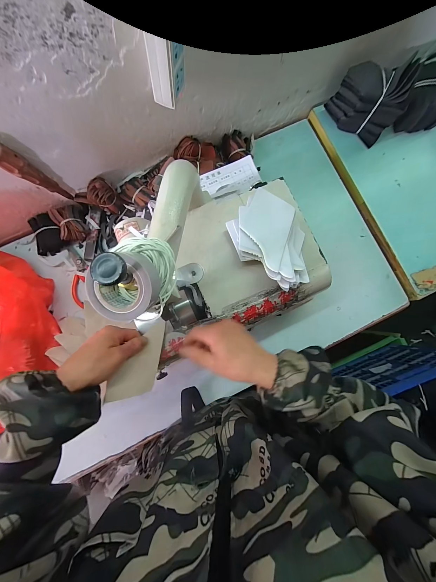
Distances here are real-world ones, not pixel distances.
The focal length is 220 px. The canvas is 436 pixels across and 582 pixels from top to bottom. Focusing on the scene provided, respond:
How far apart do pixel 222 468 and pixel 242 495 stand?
0.04 m

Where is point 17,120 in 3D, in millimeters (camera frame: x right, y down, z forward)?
(-285, -242, 318)

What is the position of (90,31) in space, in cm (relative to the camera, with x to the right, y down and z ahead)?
(-15.3, -31.1, 26.9)

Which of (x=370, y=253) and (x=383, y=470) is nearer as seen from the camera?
(x=383, y=470)

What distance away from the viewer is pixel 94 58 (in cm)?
29.4

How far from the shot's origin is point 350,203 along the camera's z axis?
55.8 cm

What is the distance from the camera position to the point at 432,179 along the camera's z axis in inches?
21.88

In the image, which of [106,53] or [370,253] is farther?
[370,253]

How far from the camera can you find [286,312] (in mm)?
519

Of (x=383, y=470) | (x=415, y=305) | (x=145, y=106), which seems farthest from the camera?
(x=415, y=305)

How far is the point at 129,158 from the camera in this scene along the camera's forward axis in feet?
1.54

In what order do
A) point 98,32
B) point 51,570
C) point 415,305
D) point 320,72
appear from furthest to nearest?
point 415,305 → point 320,72 → point 98,32 → point 51,570

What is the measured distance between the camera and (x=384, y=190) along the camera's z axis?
573 mm

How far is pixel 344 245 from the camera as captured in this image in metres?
0.54

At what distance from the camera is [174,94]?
32.6 centimetres

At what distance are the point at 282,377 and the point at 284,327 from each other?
245mm

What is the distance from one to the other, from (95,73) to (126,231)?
0.700 ft

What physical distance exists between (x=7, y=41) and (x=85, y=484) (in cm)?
129.3

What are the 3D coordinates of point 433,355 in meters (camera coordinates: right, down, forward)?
(0.686, 0.204, 0.714)

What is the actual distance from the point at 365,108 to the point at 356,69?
0.252 feet

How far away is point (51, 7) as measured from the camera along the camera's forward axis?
0.24m

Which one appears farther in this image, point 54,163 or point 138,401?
point 138,401

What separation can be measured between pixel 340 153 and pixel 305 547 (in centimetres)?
73.3
